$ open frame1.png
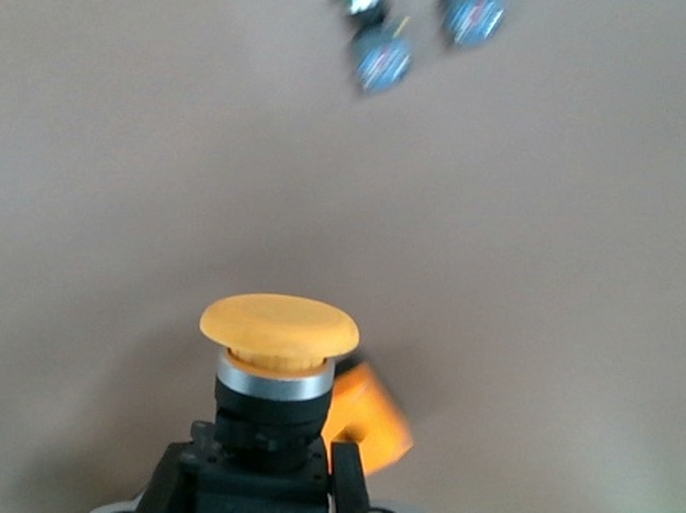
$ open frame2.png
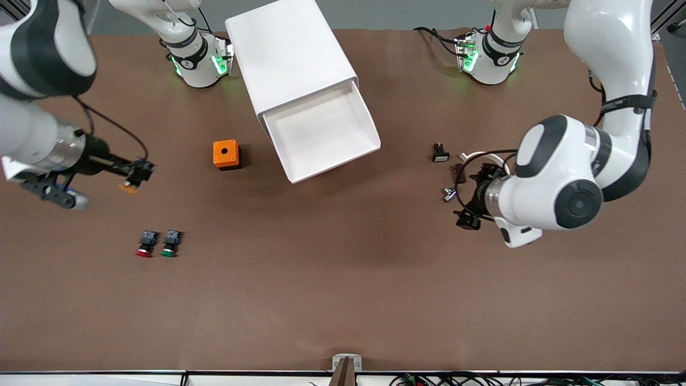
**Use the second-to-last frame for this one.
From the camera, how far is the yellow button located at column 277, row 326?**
14.7 centimetres

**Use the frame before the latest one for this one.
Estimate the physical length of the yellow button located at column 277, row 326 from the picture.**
4.0 centimetres

